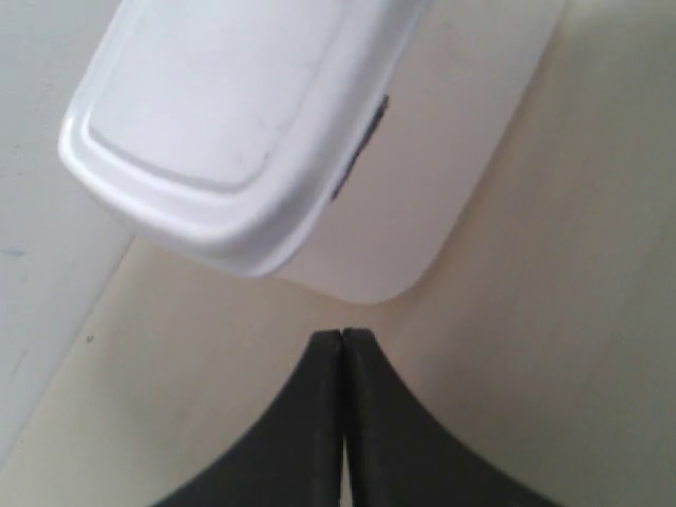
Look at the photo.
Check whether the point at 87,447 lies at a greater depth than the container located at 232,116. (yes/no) yes
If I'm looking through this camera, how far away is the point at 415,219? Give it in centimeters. ~15.3 cm
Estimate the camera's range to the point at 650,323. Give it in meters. ~0.113 m
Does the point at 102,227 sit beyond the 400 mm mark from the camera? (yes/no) no
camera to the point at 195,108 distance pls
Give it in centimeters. ~13.9 cm
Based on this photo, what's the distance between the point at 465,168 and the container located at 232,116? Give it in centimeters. ~7.0 cm
